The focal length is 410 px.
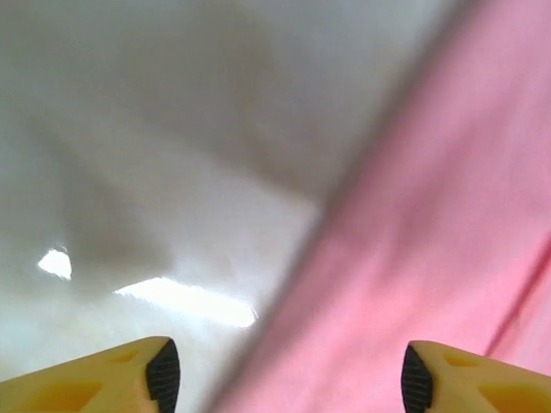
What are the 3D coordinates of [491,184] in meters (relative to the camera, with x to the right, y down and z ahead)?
(0.073, -0.008, 0.135)

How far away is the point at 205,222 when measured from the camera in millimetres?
113

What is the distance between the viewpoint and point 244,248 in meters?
0.119

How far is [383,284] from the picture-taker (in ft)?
0.448

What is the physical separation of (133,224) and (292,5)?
0.069 m

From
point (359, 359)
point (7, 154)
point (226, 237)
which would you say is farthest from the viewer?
point (359, 359)

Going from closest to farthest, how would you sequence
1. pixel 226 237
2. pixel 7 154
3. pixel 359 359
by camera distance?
pixel 7 154 < pixel 226 237 < pixel 359 359

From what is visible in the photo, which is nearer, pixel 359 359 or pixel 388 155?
pixel 388 155

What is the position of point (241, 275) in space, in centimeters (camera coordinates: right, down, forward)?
(-1.0, 2.0, 12.1)

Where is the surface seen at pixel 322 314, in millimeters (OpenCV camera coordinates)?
(15, 36, 134)

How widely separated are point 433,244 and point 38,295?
11.9 cm

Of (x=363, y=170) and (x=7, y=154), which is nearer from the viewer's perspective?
(x=7, y=154)

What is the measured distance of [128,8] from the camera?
0.303 feet

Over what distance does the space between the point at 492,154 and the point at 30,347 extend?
5.89 inches

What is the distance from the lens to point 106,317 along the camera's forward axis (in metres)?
0.114

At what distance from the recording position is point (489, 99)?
12.4 cm

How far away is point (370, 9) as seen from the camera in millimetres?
106

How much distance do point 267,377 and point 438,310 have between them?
0.066 m

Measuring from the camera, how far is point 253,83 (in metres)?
0.105

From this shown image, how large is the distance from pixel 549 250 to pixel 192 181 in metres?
0.136

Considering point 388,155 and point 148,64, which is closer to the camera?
point 148,64

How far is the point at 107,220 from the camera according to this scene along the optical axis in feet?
0.347

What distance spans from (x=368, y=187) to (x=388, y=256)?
0.026 metres
